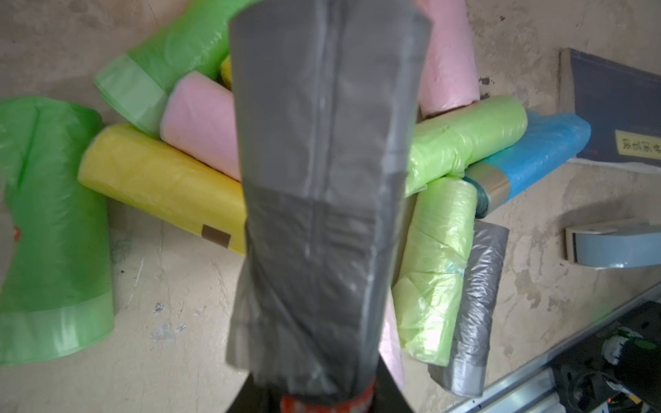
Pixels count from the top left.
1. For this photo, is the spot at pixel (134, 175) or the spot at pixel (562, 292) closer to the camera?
Looks like the spot at pixel (134, 175).
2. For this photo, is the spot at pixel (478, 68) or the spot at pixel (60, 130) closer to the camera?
Looks like the spot at pixel (60, 130).
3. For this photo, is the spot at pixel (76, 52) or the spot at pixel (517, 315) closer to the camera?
Looks like the spot at pixel (76, 52).
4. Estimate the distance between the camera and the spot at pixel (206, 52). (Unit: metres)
I'd say 0.159 m.
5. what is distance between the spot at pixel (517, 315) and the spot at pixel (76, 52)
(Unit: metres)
Estimated: 0.476 m.
